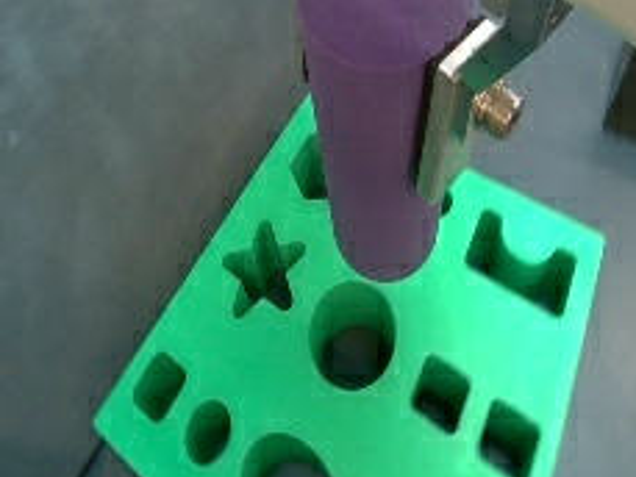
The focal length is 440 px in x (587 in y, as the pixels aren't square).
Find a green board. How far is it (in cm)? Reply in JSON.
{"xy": [448, 439], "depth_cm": 23.4}
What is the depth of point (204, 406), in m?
0.26
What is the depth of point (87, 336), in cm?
29.3
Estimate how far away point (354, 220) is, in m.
0.16
